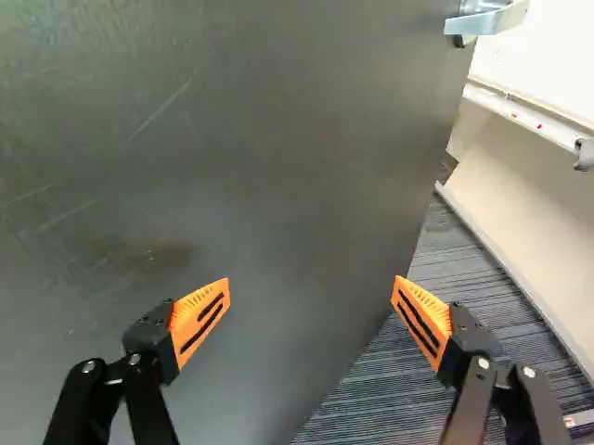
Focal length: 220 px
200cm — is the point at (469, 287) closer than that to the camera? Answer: yep
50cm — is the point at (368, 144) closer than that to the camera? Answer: yep
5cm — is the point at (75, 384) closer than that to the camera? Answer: nope
